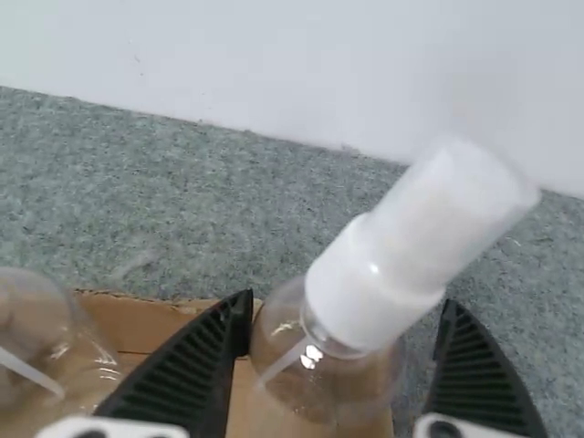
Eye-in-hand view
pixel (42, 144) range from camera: 12 in
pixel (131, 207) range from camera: 11 in
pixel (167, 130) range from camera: 12 in
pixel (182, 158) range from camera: 12 in
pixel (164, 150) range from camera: 12 in
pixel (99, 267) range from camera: 10 in
